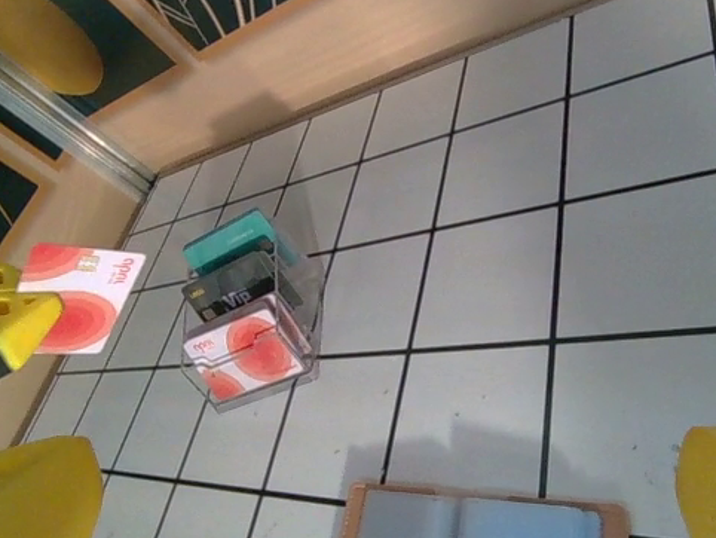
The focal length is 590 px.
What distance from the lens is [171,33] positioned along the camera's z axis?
65.9 cm

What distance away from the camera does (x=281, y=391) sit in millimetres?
451

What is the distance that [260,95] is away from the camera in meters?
0.71

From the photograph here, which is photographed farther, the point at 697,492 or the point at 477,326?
the point at 477,326

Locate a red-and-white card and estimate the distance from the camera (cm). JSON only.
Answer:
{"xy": [245, 347], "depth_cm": 44.1}

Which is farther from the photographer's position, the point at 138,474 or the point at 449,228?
the point at 138,474

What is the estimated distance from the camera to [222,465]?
44.9 centimetres

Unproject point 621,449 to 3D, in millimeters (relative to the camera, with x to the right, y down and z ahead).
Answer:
(128, 87, 283)

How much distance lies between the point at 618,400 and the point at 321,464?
19.3cm

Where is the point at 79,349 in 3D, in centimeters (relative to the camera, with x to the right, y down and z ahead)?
(-15.7, 4.5, 33.4)

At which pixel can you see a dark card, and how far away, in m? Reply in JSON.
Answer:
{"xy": [226, 290], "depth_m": 0.473}

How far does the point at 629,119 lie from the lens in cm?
38.4

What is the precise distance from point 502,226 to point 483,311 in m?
0.07

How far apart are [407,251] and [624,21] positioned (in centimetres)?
24.2

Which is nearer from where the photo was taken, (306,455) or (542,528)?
(542,528)

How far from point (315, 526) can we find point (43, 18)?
65.5cm

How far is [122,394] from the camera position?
591 millimetres

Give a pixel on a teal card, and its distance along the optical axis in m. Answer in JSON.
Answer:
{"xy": [230, 242], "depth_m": 0.477}

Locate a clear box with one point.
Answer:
[300, 317]

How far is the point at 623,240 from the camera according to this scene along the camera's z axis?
34.1 cm

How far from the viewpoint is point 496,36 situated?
1.753 ft

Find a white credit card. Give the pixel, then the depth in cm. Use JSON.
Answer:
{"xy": [82, 299], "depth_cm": 31.1}
